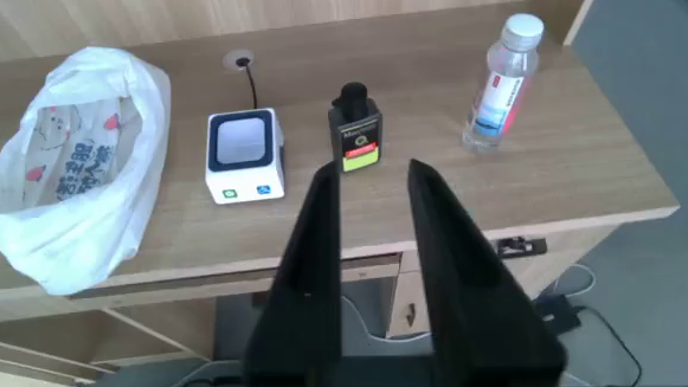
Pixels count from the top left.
- Tell me the distance from the viewpoint to the dark bottle at <354, 133>. Give it in centimetres. Format: JSON
- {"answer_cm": 48.2}
- Find the depth of the scanner at <244, 156>. Give it in centimetres. Format: JSON
- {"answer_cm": 50.3}
- Need depth of the surface at <216, 374> from the camera. Give it in centimetres. Format: JSON
- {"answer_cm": 109.2}
- depth of the surface at <668, 308>
Give it in centimetres. Format: JSON
- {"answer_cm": 125.4}
